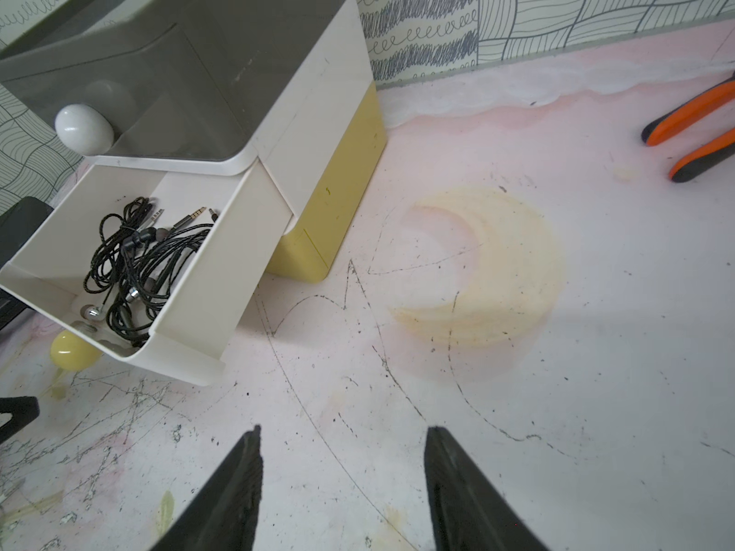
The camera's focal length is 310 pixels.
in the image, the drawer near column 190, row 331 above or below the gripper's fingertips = above
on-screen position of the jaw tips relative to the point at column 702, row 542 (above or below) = above
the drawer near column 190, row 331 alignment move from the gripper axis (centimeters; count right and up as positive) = [-8.7, -2.0]
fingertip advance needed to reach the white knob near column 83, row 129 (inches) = 5.5
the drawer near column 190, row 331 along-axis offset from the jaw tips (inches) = 3.1
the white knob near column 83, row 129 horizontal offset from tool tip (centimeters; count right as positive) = -15.9
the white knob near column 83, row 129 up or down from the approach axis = up
